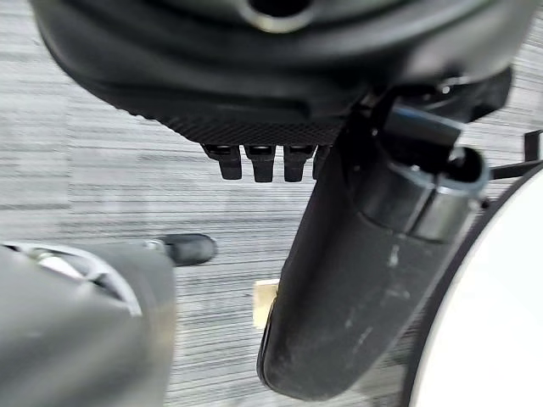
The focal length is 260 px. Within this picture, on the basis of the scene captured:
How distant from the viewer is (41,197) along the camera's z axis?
508mm

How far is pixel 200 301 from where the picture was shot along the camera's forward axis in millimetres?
578

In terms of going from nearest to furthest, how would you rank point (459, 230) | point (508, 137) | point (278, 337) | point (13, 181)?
point (459, 230) → point (278, 337) → point (13, 181) → point (508, 137)

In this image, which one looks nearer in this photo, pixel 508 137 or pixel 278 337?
pixel 278 337

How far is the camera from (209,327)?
1.915 feet

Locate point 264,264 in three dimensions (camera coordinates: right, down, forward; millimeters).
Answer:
(-49, 118, 615)

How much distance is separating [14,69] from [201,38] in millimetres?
749

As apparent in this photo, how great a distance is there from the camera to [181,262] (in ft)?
1.723

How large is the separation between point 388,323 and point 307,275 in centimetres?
2.3

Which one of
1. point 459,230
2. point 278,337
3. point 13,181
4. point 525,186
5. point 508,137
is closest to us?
point 459,230

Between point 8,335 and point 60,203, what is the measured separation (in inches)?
19.59

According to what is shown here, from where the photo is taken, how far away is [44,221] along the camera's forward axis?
0.508m

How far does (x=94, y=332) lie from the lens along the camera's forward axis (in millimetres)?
167

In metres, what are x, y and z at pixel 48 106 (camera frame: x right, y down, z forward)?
(-0.478, -0.223, 0.514)

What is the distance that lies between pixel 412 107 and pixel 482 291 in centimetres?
36.2

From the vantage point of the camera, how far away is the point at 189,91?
0.173 ft

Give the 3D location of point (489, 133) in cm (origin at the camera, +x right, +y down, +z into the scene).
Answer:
(65.1, -26.4, 81.9)

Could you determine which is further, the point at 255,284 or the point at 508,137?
the point at 508,137

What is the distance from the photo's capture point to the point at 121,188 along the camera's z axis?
540 mm

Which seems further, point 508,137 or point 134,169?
point 508,137

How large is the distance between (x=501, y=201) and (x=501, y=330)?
0.166 metres

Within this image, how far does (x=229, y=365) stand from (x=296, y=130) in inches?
25.69

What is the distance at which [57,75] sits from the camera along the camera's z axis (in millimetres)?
519
